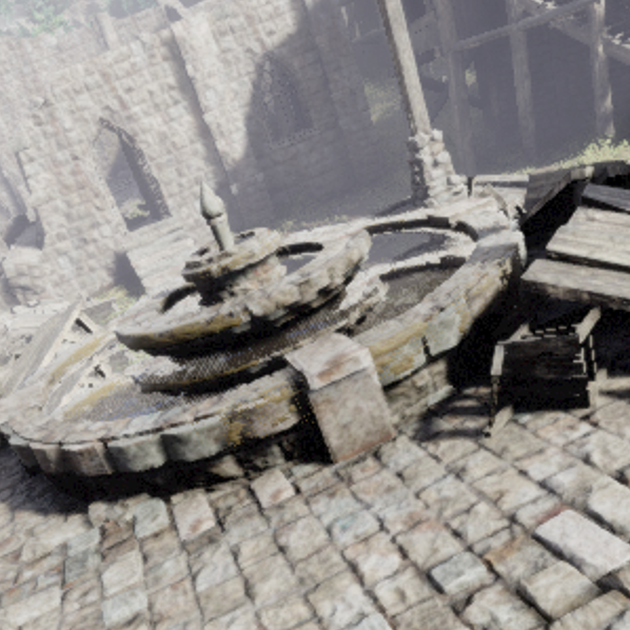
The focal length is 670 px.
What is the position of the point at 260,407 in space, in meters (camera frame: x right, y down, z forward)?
(-0.43, 0.75, 5.21)

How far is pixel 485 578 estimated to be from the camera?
3577 mm

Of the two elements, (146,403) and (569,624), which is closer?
(569,624)

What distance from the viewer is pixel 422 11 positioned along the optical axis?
25915 millimetres

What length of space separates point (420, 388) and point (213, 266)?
2853 millimetres

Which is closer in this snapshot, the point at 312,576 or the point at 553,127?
the point at 312,576

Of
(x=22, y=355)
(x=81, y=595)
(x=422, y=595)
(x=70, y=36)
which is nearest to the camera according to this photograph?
(x=422, y=595)

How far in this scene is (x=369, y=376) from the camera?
5.32 m

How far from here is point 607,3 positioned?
71.3 ft

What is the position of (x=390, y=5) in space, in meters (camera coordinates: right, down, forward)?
(1.30, -5.21, 13.17)

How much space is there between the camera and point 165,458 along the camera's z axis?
5.47 metres

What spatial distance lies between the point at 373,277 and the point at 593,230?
3.07 meters

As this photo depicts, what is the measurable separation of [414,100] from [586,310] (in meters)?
8.39

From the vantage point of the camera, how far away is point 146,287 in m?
24.2

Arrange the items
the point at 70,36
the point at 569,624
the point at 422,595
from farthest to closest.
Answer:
1. the point at 70,36
2. the point at 422,595
3. the point at 569,624

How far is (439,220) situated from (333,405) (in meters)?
4.12

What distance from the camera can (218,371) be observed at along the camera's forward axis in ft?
23.0

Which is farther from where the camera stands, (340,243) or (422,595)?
(340,243)

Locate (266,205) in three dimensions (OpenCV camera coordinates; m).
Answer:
(-1.99, -4.10, 28.43)

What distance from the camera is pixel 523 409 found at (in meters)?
5.22

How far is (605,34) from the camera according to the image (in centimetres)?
2027

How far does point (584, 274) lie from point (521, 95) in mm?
18396

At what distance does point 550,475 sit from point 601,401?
956 millimetres
